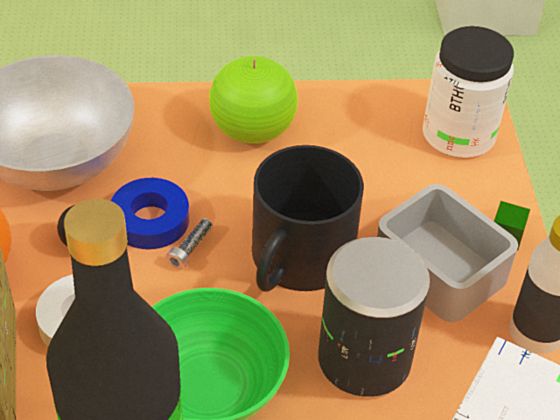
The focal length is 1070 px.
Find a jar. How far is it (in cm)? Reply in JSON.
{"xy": [468, 91], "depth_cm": 93.9}
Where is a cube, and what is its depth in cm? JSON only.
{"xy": [512, 219], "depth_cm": 91.7}
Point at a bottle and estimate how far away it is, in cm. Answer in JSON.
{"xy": [110, 331], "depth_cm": 57.0}
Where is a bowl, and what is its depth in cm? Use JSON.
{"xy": [225, 353], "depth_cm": 83.9}
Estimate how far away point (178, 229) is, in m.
0.915
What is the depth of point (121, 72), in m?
2.430
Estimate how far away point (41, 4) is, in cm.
259.0
